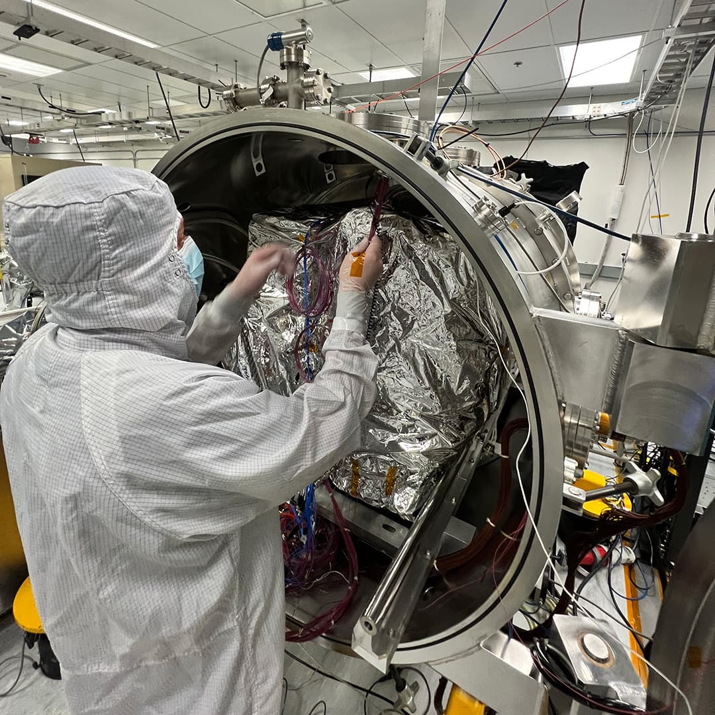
Question: How far back from the lens is the black fabric cover? Reply in plain English.
Answer: Depth: 268 centimetres.

Question: Calculate the distance from the black fabric cover at <551, 182> to the cleanroom suit sleeve at <222, 435>. Reply in plain English.
Answer: My estimate is 248 centimetres.

Question: Tell me the distance from the camera to the cleanroom suit sleeve at <222, 435>. Reply in plain English.
Answer: Depth: 79 centimetres.

